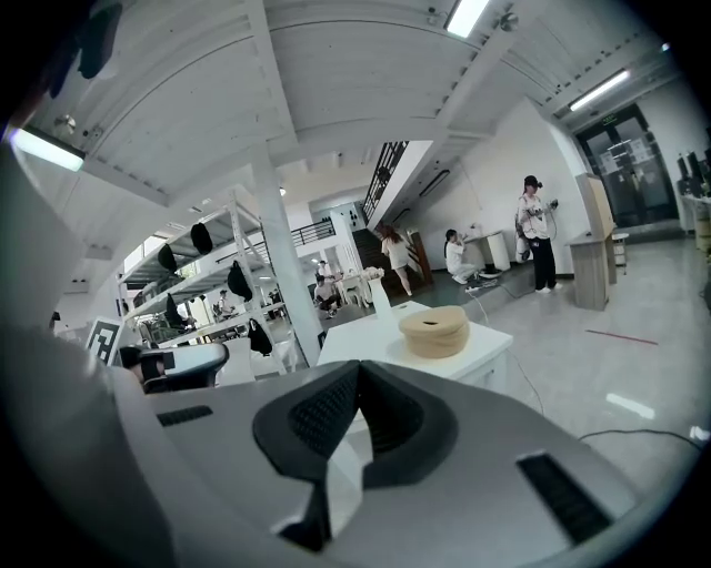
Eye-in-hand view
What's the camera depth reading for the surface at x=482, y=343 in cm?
~38.3 centimeters
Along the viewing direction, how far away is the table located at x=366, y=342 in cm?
~69.2 centimeters
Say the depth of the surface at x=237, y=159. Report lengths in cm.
~137.7 centimeters
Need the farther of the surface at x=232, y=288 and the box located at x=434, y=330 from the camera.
the surface at x=232, y=288
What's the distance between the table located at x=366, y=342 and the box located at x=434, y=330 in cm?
~35.9 centimeters
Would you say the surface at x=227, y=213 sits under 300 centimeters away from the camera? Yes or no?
yes
